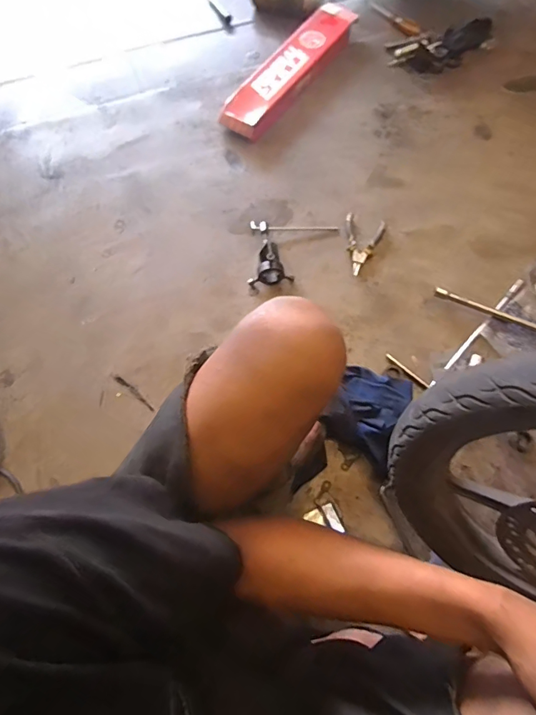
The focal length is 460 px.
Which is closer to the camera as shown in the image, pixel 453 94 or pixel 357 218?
pixel 357 218

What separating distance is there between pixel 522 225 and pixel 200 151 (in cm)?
75.7

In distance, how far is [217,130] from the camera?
112.9 cm

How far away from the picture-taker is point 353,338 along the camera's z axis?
91.6cm

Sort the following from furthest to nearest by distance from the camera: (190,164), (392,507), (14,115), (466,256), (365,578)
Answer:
(14,115) > (190,164) > (466,256) > (392,507) > (365,578)

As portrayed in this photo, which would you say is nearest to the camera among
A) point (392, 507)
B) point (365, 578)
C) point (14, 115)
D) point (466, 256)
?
point (365, 578)

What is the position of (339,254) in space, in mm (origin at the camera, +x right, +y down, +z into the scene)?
(155, -223, 986)

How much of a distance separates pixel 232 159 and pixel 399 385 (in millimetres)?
672

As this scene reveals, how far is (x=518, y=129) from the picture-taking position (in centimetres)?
113.6

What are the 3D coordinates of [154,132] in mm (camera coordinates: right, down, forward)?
(-285, -564, 1145)

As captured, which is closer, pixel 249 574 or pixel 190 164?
pixel 249 574

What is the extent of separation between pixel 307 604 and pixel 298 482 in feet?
1.445

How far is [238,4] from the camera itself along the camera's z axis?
1.330 m

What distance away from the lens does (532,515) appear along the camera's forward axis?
51.5 centimetres

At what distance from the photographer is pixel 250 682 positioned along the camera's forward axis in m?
0.412

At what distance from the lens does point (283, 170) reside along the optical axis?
1081 millimetres

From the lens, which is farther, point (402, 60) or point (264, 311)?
point (402, 60)

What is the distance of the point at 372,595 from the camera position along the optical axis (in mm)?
348

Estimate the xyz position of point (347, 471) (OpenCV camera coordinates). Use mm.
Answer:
(142, 205, 819)

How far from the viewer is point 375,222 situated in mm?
1013

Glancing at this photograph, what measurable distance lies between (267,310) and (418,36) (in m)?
1.263

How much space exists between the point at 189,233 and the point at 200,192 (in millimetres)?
113

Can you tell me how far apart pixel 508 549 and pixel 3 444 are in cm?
85.3
